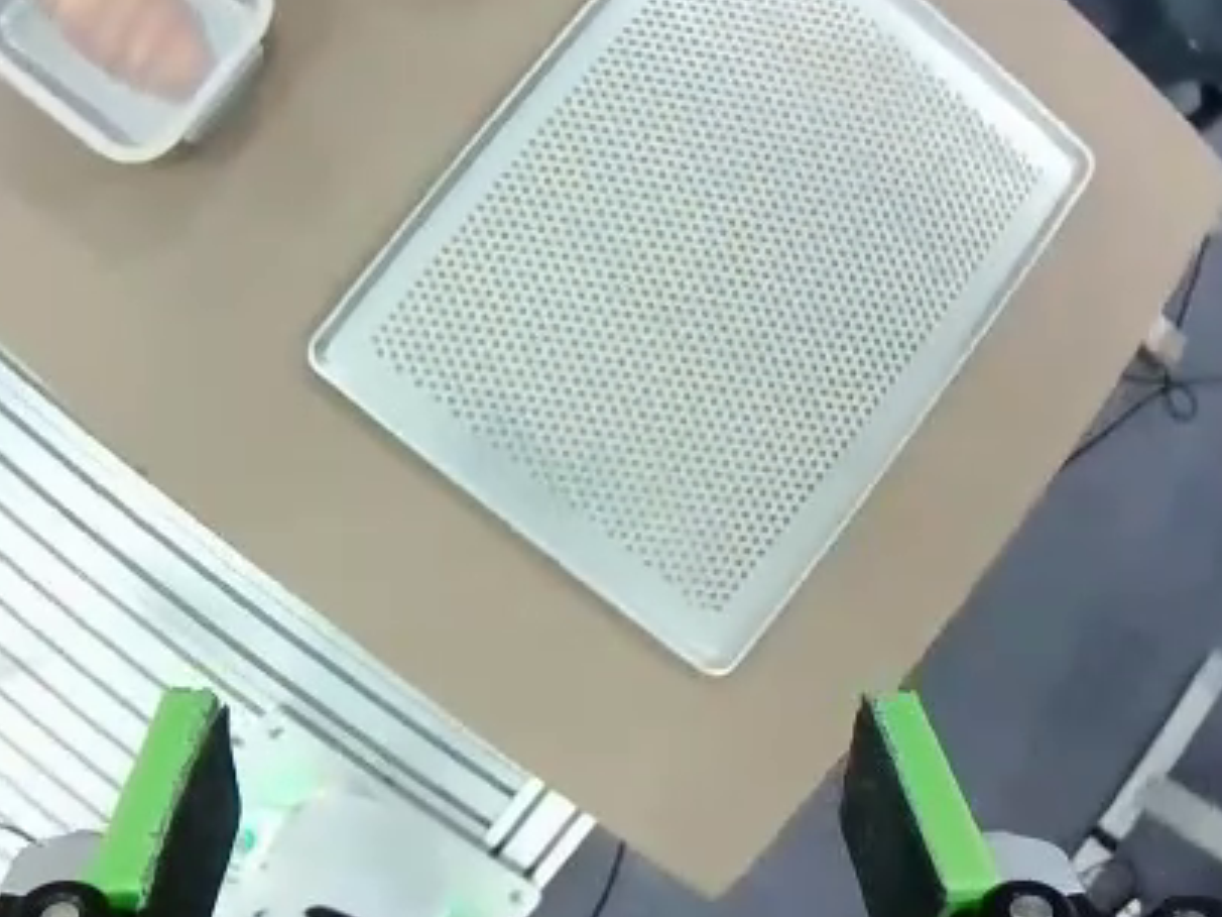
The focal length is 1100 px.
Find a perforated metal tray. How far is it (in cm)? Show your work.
Location: (718, 264)
Endpoints: (508, 95), (917, 422)
Span in pixels = √((917 − 508)² + (422 − 95)²) = 524 px
Real span ≈ 30.9 cm
Distance from the camera = focal length × real span / span in pixels = 1100 × 30.9 / 524 = 64.9 cm
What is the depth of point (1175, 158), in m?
0.640
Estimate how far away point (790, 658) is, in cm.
63.2
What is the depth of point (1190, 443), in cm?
151.3
